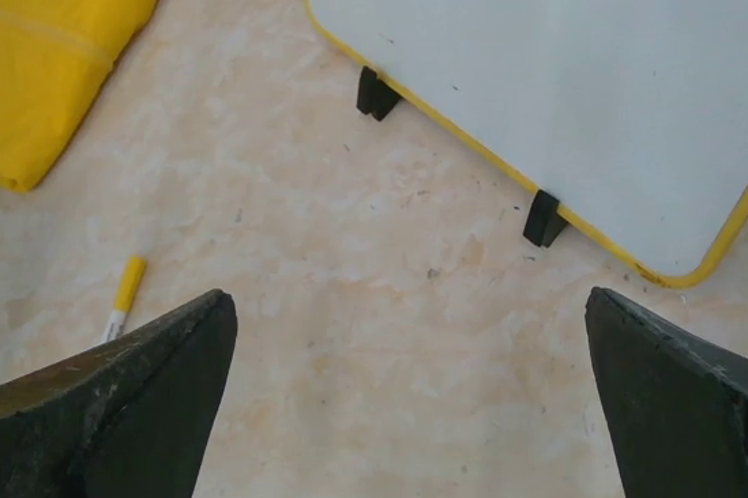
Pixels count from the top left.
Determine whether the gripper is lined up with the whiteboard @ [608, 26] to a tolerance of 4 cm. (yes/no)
no

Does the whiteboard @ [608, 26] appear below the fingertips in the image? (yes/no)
no

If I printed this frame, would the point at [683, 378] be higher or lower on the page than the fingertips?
lower

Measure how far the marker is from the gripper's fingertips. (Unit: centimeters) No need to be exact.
33

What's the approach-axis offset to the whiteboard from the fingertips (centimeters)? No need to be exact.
15

